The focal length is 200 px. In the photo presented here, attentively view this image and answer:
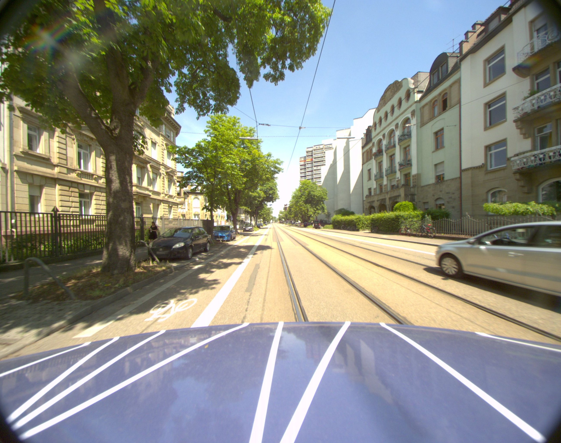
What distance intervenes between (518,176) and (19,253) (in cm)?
2598

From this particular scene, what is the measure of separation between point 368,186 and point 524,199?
23028mm

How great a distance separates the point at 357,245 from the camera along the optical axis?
42.8 ft

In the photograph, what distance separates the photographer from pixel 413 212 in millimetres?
18951

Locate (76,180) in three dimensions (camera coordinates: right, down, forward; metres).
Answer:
(-14.95, -3.15, 14.32)

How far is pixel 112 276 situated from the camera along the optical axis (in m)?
5.23

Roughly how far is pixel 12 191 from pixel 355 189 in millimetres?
46135

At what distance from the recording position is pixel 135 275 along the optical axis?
583 cm

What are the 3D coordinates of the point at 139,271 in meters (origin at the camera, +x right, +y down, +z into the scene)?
(-4.34, 1.46, 6.04)

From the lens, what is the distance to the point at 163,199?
25.6 m

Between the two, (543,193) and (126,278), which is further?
(543,193)

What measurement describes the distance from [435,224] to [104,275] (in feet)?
73.8

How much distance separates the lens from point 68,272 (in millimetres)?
6794

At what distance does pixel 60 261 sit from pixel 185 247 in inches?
187

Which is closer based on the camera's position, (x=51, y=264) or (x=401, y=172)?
(x=51, y=264)

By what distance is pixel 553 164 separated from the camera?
38.4ft

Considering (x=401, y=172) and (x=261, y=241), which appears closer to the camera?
(x=261, y=241)

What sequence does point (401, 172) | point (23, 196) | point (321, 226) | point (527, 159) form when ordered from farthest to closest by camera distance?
point (321, 226) > point (401, 172) > point (527, 159) > point (23, 196)

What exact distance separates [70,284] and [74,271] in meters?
2.56

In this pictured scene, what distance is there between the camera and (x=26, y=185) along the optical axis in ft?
38.1

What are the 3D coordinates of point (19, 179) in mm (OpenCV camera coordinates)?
(-15036, -2507, 11284)

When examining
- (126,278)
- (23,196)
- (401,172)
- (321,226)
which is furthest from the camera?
(321,226)

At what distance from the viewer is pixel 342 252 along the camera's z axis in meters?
10.1
